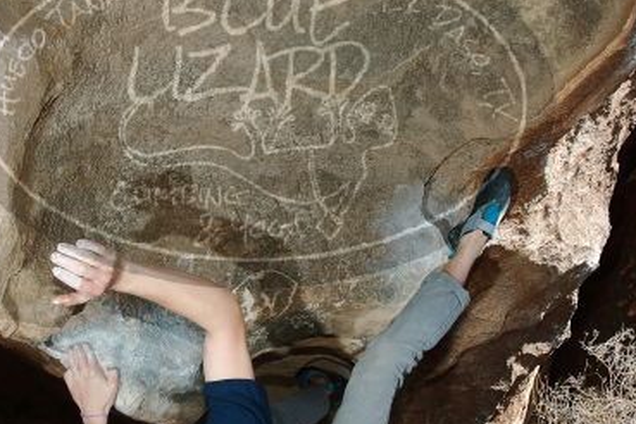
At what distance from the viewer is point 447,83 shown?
80.5 inches

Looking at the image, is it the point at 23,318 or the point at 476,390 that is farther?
the point at 476,390

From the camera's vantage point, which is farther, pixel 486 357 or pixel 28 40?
pixel 486 357

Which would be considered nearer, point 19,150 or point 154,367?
point 19,150

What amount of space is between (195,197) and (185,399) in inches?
23.1

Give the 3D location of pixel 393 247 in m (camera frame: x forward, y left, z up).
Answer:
(2.28, -0.21, -0.10)

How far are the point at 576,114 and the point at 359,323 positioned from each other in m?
0.80

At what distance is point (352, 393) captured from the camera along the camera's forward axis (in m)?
2.10

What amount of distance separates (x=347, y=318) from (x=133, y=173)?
2.44 feet

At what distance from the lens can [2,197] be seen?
6.28 ft

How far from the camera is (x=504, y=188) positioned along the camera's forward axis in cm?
227

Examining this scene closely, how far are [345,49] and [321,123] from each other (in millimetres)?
198

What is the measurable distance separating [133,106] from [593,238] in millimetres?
1435

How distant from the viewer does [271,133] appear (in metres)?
2.08

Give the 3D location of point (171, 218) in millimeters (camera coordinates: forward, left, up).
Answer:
(2150, 390, -17)

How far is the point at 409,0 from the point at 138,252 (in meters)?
0.92

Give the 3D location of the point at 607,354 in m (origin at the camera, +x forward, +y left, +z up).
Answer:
(3.61, -1.25, -0.62)

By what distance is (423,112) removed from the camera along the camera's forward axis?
209cm

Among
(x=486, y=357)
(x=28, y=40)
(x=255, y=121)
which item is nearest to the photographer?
(x=28, y=40)

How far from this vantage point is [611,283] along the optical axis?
12.1ft

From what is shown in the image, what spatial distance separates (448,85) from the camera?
2047mm

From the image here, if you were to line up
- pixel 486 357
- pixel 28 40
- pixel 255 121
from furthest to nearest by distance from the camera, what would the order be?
pixel 486 357 > pixel 255 121 > pixel 28 40

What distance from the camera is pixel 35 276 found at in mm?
2020
